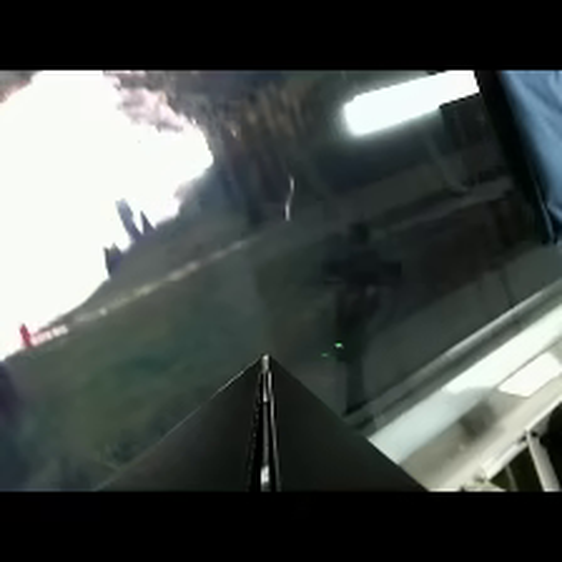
### So how far away from us is the spot at 94,352 in this picture?
about 0.482 m

### the depth at the spot at 31,405?
about 0.454 m

### What's the length of the vector from the spot at 249,159 to the spot at 410,119?
about 0.229 m

### How far off is the spot at 249,159 from whoever took this picture?
about 0.573 m

### Distance of the spot at 114,144 from the lens?
about 0.504 m

### Q: distance between the spot at 94,352 and the spot at 515,355?
about 0.515 m

